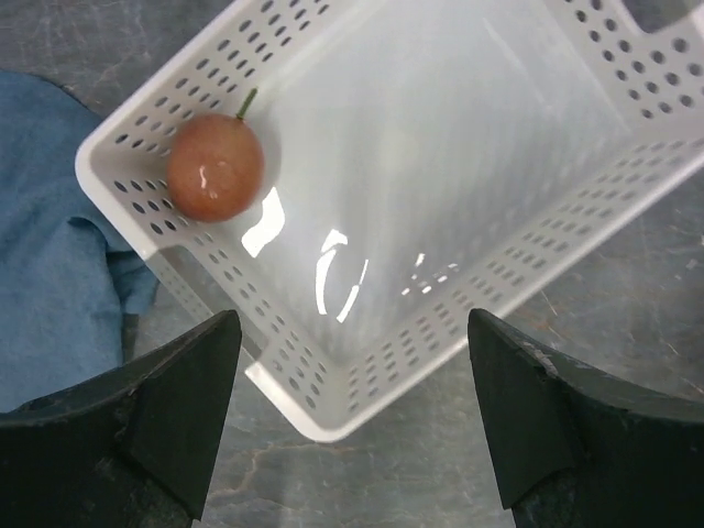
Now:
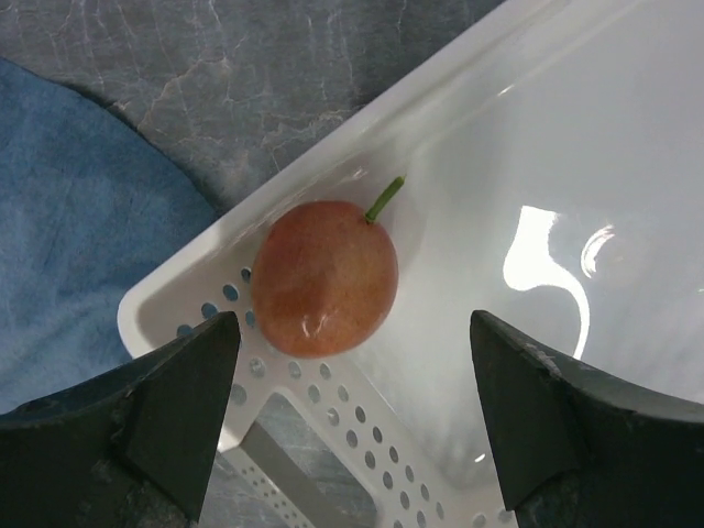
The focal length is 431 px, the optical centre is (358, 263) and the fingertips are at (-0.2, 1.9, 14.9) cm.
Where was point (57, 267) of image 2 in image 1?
[17, 178]
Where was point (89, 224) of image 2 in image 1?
[45, 149]
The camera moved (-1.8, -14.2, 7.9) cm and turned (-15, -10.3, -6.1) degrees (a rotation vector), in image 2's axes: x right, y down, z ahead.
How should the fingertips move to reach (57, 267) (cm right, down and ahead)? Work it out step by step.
Match in image 1: (17, 178)
Lens distortion: small
Without the rotation = (17, 178) rotated by (15, 10.3, 6.1) degrees = (120, 37)
Disparity in y = 37 - 267 = -230 px
Pixels from centre = 37 - 263 = -226 px
Depth = (focal length × move down - pixels from centre × move ahead) / disparity = (431 × (-14.2) - (-226) × 7.9) / (-230) = (-6120.2 - (-1785.4)) / (-230) = -4334.8 / (-230) = 18.8 cm
Right of the camera ≈ -13.3 cm
Down from the camera ≈ 0.2 cm
Offset = (right, down, depth) - fingertips = (-13.3, 0.2, 18.8) - (-0.2, 1.9, 14.9) = (-13.1, -1.7, 3.9) cm
Would the fingertips close on that exact spot? no
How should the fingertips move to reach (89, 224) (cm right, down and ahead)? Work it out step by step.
Match in image 1: (45, 149)
Lens distortion: small
Without the rotation = (45, 149) rotated by (15, 10.3, 6.1) degrees = (143, 6)
Disparity in y = 6 - 224 = -218 px
Pixels from centre = 6 - 263 = -257 px
Depth = (focal length × move down - pixels from centre × move ahead) / disparity = (431 × (-14.2) - (-257) × 7.9) / (-218) = (-6120.2 - (-2030.3)) / (-218) = -4089.9 / (-218) = 18.8 cm
Right of the camera ≈ -11.9 cm
Down from the camera ≈ -1.7 cm
Offset = (right, down, depth) - fingertips = (-11.9, -1.7, 18.8) - (-0.2, 1.9, 14.9) = (-11.7, -3.6, 3.9) cm
Would the fingertips close on that exact spot? no
